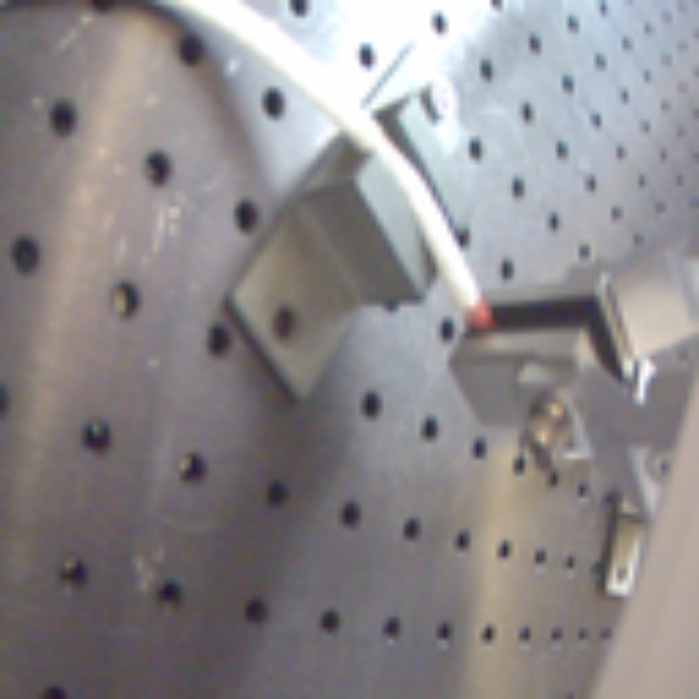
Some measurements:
Q: How much farther from the camera is the point at 384,483 than the point at 172,166, in cm?
A: by 4.0 cm
Q: How much farther from the camera is the point at 319,619 than the point at 19,548, in cm?
A: by 4.9 cm
Q: Give me the range from the camera to the point at 19,297. Give it in cm.
A: About 10.8 cm.
Q: Judging from the image, how far is the point at 172,166 from the point at 139,128, in cm?
A: About 1.1 cm.
